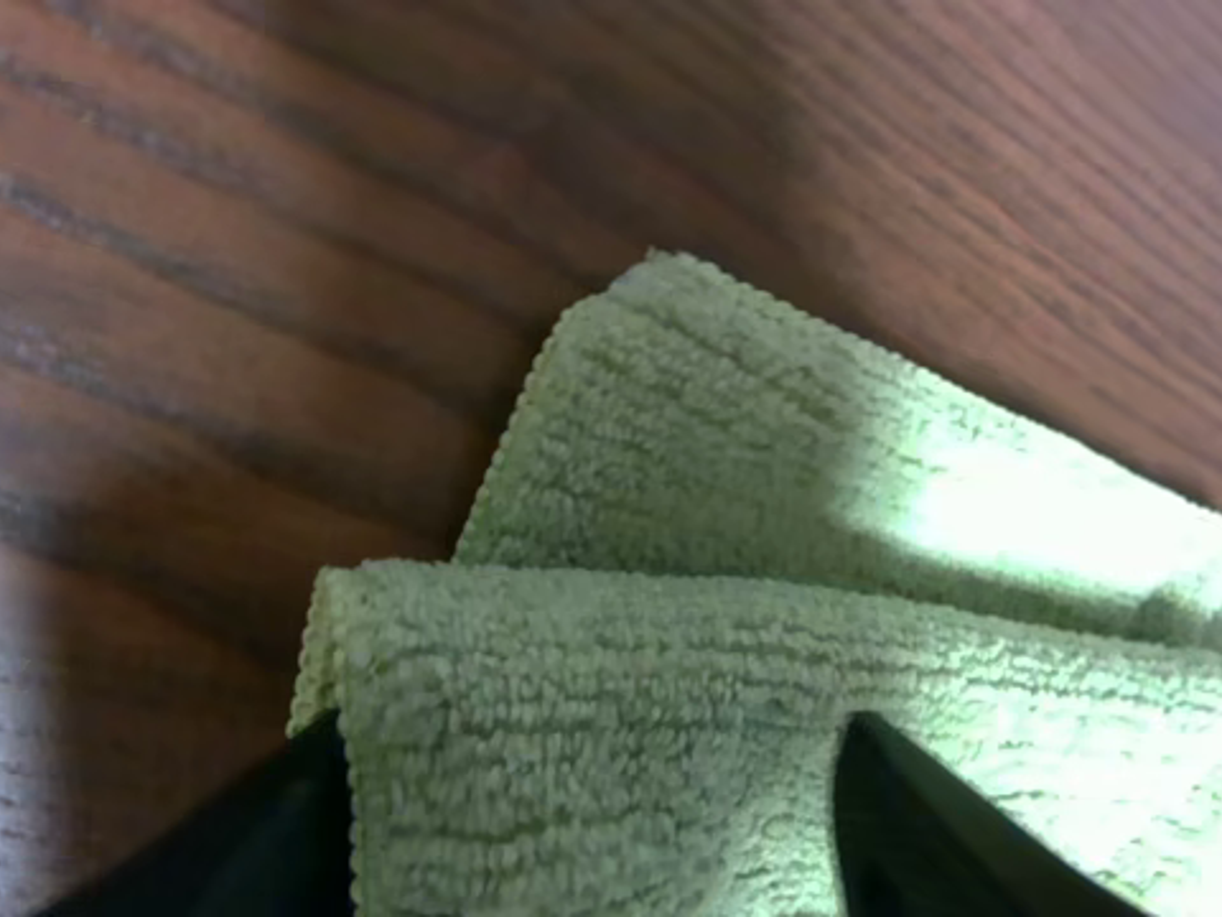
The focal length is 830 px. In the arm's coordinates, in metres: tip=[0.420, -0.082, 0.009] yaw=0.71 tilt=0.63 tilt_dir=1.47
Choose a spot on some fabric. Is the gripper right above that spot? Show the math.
Fabric: at (1136, 673)
Going straight down, the gripper lands at: (586, 752)
Offset right in the image ≈ 0.102 m
Offset up in the image ≈ -0.003 m
Image right, in the arm's axes = (cos(yaw), sin(yaw)) = (cos(0.71), sin(0.71)) = (0.758, 0.652)
Image up, in the arm's axes = (-sin(yaw), cos(yaw)) = (-0.652, 0.758)
Move = offset right × image right + offset up × image up = 0.102 × (0.758, 0.652) + (-0.003) × (-0.652, 0.758) = (0.079, 0.064) m
Goal = tip + move = (0.420, -0.082) + (0.079, 0.064) = (0.499, -0.018) m
Distance to move = √(0.079² + 0.064²) = 0.102 m
Lined up (within 0.02 m)? 0.102 ≥ 0.02, so no
